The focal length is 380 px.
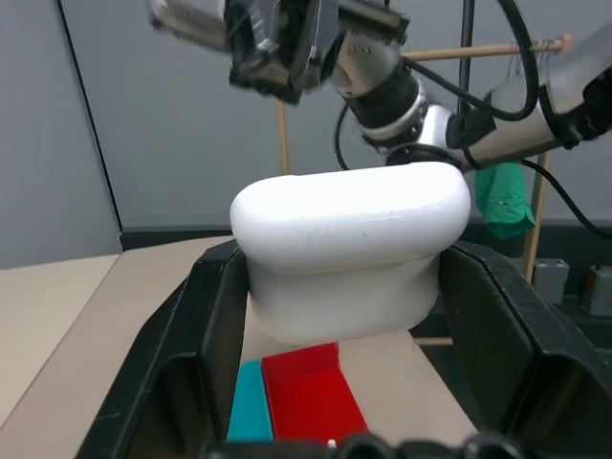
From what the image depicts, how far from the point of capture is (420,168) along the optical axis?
8.7 centimetres

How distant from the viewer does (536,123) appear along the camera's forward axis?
0.305m

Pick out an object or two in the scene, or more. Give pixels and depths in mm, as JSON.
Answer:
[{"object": "case", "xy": [349, 249], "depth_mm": 79}]

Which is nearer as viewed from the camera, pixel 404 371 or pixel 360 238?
pixel 360 238

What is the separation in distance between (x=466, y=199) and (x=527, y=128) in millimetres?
282

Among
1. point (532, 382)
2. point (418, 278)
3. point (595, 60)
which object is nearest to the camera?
point (532, 382)

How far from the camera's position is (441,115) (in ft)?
1.177

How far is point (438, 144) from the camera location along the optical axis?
1.162 ft

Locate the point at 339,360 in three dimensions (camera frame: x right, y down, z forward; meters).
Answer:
(0.034, 0.131, 0.378)

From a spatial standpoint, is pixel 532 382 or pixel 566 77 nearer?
pixel 532 382

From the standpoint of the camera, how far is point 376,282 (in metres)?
0.092

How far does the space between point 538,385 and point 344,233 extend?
4.2 centimetres

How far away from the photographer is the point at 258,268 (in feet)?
0.299

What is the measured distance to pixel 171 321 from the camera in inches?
2.59

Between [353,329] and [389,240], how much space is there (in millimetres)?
31

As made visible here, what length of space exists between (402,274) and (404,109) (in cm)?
28.4

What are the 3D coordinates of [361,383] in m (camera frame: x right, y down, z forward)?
(0.051, 0.142, 0.347)

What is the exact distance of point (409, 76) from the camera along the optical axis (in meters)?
0.332
